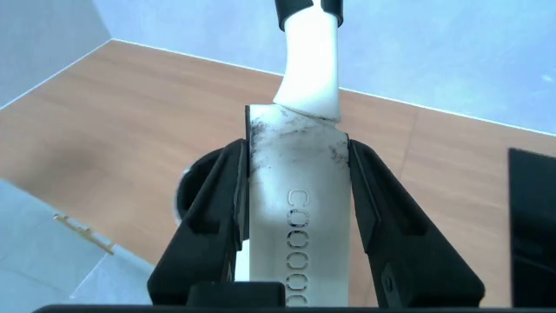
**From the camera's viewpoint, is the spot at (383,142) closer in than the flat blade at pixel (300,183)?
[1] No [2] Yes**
[1] No

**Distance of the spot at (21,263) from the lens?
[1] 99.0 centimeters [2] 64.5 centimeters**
[1] 99.0 centimeters

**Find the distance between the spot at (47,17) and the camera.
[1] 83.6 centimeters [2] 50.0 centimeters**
[1] 83.6 centimeters

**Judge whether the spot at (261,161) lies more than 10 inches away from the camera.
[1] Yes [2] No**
[2] No

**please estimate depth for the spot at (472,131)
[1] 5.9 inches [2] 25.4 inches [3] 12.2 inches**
[2] 25.4 inches

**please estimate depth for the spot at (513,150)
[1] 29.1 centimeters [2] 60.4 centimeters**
[2] 60.4 centimeters

